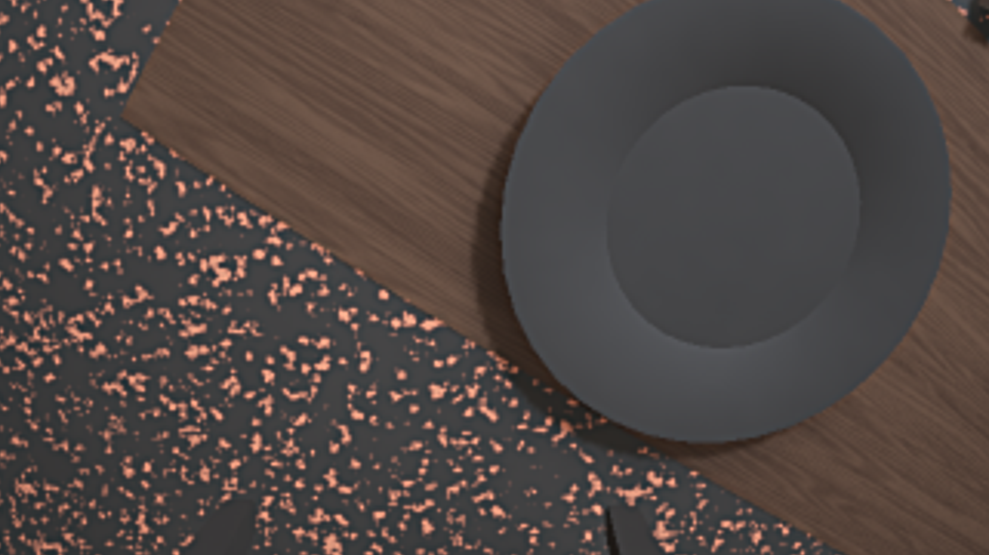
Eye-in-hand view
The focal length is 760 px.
Does the end effector need a leftward or rightward shift to align with the plate at [725, 211]?
Answer:
right
As seen by the hand camera, should the hand move up or down to line up on the spot at pixel [53, 531]?
Answer:
down
How far ahead of the fingertips, in the direction they point, is the plate at [725, 211] in inches? Roughly is fine. Leave out the unit.
Answer:
8
I want to know how far the spot at pixel [53, 531] is from the camera. [inches] Roughly is fine. Leave out the unit.
Answer:
15
Left of the end effector or right of it, where's the spot at pixel [53, 531]?
Answer:
left
remaining end effector advance to the spot at pixel [784, 322] in inches? Roughly is fine. Leave out the unit.
Answer:
9
Sideways adjustment for the spot at pixel [784, 322] in inches? Roughly is fine. Leave out the unit. Count right as positive.
Answer:
6
